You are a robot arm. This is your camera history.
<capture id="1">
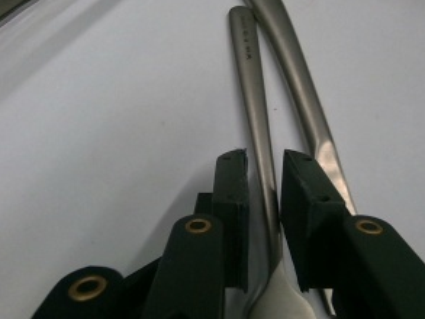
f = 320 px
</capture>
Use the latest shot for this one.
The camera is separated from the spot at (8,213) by 113 millimetres.
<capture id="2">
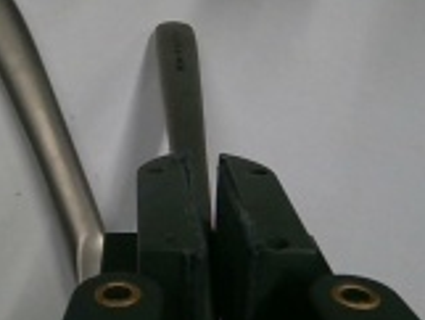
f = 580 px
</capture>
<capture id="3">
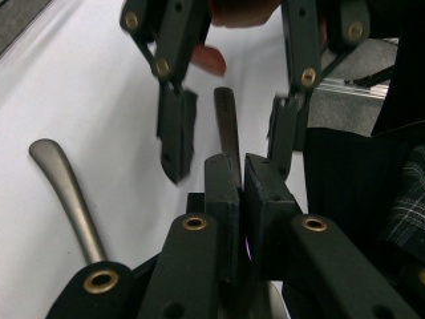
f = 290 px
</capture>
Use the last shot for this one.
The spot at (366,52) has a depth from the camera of 1294 millimetres.
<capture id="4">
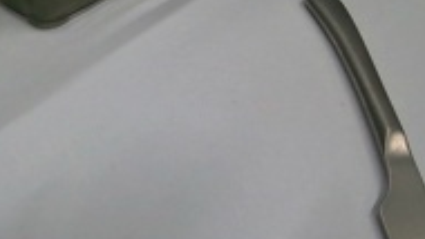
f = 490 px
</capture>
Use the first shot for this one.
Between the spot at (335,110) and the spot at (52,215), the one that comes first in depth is the spot at (52,215).
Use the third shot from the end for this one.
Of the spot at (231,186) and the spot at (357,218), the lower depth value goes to the spot at (231,186).
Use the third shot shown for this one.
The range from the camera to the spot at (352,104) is 1087 millimetres.
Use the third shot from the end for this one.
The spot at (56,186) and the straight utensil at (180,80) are 54 millimetres apart.
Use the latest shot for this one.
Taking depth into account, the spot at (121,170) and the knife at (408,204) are 103 millimetres apart.
